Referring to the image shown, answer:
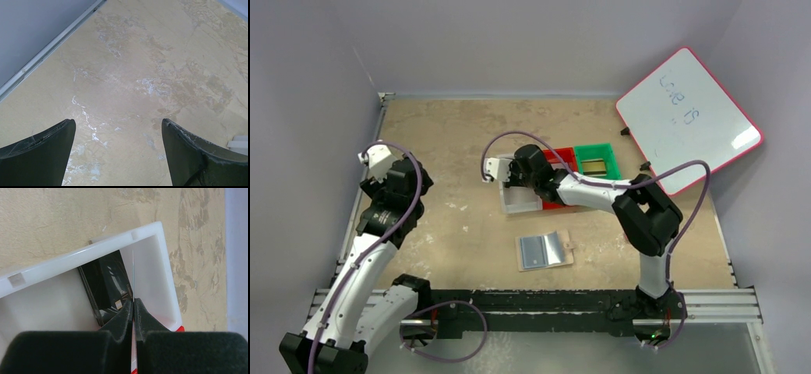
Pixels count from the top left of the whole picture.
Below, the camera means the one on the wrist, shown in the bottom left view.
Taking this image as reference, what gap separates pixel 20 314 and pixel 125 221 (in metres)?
0.162

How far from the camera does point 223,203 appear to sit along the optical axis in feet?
1.212

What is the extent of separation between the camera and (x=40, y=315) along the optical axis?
179 mm

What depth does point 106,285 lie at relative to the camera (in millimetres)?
203

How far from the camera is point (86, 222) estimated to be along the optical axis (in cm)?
19.6

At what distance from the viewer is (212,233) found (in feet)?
1.163

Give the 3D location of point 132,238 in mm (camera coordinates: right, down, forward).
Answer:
(7, -35, 138)

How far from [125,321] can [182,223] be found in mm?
259

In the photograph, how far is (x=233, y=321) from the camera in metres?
0.474

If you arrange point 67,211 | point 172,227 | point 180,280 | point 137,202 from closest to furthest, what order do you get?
point 67,211 < point 137,202 < point 172,227 < point 180,280

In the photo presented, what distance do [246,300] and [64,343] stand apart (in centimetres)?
52.5

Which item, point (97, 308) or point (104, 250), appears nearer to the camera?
point (104, 250)

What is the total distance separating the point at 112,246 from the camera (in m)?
0.129

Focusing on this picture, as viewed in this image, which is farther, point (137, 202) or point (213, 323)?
point (213, 323)

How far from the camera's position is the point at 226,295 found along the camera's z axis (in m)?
0.431

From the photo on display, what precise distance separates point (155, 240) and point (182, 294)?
191 mm

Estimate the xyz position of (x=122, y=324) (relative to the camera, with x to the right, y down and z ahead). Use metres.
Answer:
(-0.001, 0.022, 0.086)
